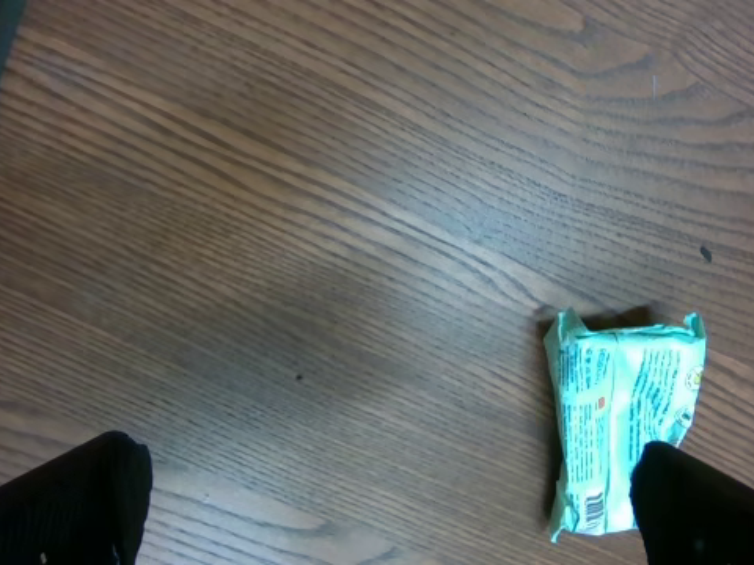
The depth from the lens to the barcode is 25 cm.
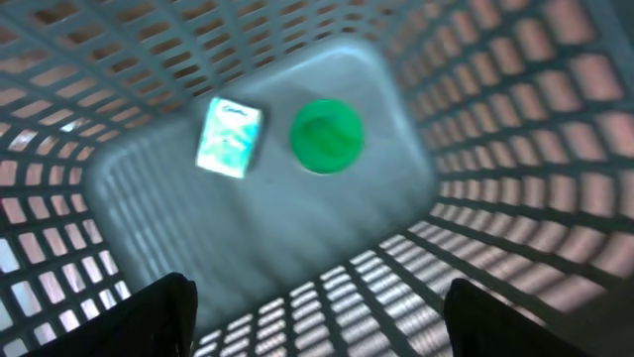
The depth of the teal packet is 33 cm.
